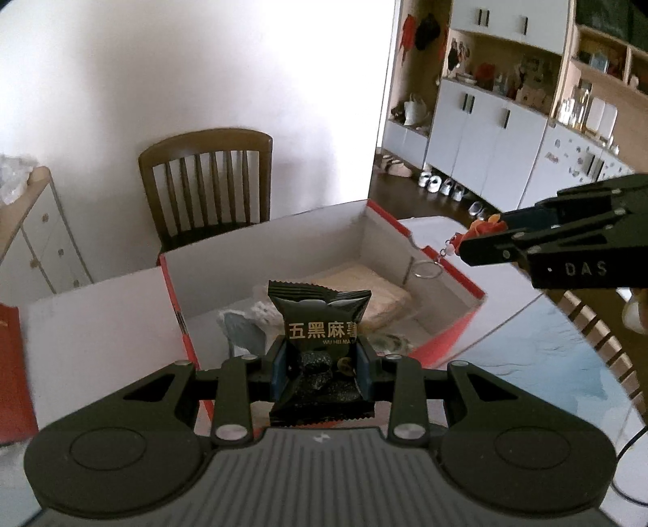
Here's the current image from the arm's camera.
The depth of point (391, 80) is 97.8 inches.
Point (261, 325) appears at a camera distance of 12.2 inches.
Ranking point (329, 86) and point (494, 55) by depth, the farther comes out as point (494, 55).
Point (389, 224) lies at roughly 15.0 inches from the camera.
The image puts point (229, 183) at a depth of 40.3 inches.
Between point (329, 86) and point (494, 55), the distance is 75.1 inches.
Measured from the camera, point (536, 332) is 15.2 inches away.
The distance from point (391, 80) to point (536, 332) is 113.1 inches.
